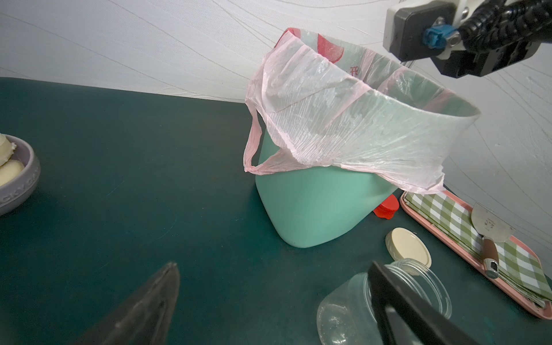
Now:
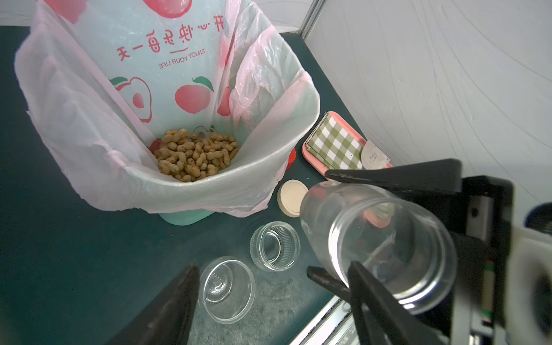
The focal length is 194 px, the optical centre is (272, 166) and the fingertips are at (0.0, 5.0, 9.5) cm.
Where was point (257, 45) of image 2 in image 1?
[391, 79]
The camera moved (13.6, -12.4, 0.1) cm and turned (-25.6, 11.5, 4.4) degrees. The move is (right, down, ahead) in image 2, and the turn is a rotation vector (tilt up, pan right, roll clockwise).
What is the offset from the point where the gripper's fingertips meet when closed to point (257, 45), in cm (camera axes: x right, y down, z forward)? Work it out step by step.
In image 1: (391, 79)
Lens distortion: small
Corrected for the turn = (391, 79) rotated by (25.6, -11.5, -4.4) degrees = (364, -53)
Disparity in x = 364 - 257 = 107 px
Pixels from centre = 364 - 272 = 92 px
Depth = (focal length * move right - pixels from centre * move ahead) / disparity = (194 * 13.6 - 92 * 0.1) / 107 = (2638.4 - 9.2) / 107 = 2629.2 / 107 = 24.6 cm
Right of the camera: about -1.9 cm
Down from the camera: about -14.4 cm
Offset = (right, down, depth) - fingertips = (-1.9, -14.4, 24.6) - (0.0, 5.0, 9.5) = (-1.9, -19.4, 15.1) cm
Would closing now pinch that exact spot? no
